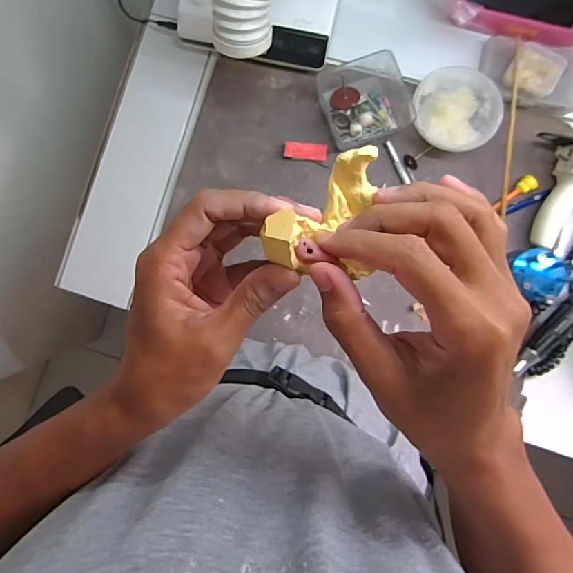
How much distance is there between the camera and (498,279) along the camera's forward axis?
0.679 ft

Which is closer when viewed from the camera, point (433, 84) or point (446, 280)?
point (446, 280)

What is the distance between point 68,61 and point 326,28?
0.49m

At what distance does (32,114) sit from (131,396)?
665mm

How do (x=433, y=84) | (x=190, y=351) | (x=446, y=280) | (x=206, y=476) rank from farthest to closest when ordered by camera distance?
(x=433, y=84) > (x=206, y=476) > (x=190, y=351) > (x=446, y=280)

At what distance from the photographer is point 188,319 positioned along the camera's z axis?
23.2cm

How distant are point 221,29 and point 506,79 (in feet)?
1.16

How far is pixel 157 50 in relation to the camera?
21.81 inches

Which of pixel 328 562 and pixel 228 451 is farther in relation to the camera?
pixel 228 451

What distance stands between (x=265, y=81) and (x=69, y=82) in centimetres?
41.1

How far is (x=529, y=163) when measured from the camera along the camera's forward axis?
0.58 m

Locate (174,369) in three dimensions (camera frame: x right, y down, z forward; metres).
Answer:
(-0.057, 0.040, 0.232)

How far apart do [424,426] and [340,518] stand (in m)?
0.10

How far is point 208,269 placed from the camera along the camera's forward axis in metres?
0.26

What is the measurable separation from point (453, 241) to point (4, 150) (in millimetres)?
741

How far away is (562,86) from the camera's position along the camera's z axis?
560 mm

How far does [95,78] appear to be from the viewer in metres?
0.76

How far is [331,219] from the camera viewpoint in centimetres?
23.4

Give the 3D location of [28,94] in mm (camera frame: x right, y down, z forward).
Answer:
(-430, -319, 663)

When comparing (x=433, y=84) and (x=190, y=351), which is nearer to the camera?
(x=190, y=351)

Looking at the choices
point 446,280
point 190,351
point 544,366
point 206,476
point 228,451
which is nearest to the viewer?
point 446,280

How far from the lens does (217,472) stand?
0.28m

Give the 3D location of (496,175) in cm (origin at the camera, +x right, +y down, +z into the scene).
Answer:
(25.6, -14.0, 55.2)
